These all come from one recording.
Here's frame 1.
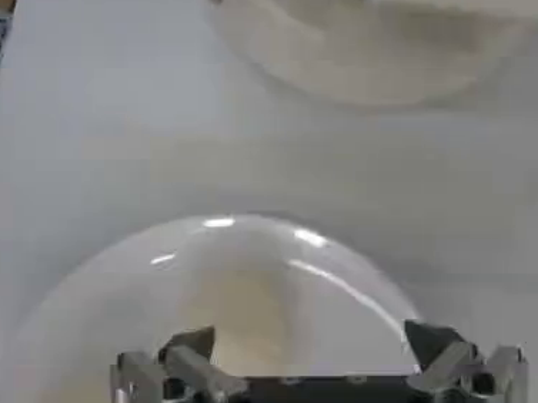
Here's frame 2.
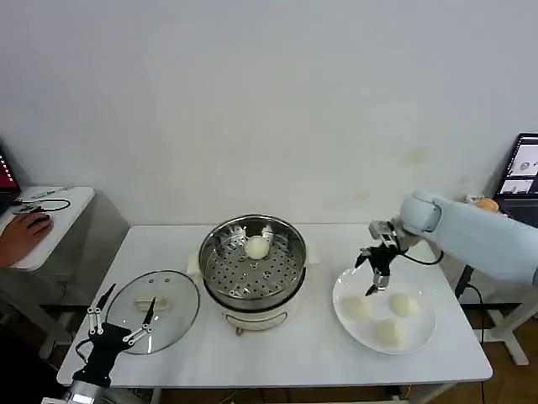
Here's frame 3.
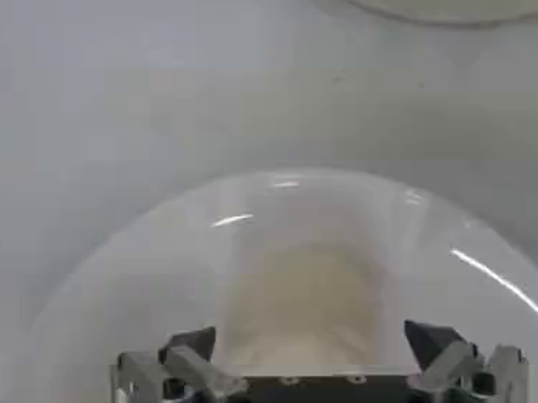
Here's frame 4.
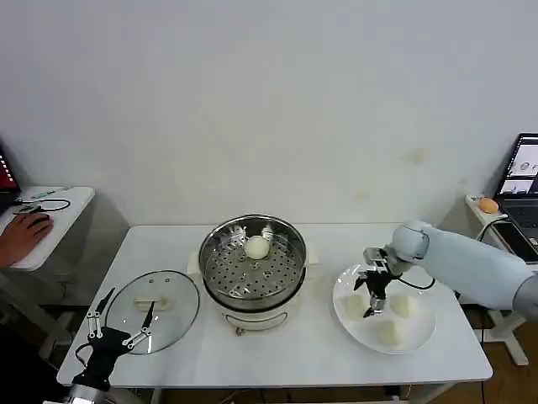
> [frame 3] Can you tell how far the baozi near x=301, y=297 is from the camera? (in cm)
24.2 cm
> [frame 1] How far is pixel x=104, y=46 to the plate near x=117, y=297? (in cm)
20.0 cm
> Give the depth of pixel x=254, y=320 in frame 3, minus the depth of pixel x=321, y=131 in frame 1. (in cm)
-12.3 cm
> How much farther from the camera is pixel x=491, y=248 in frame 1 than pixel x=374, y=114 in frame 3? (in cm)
7.1 cm
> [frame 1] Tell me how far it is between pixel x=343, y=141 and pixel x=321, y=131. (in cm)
1.8 cm
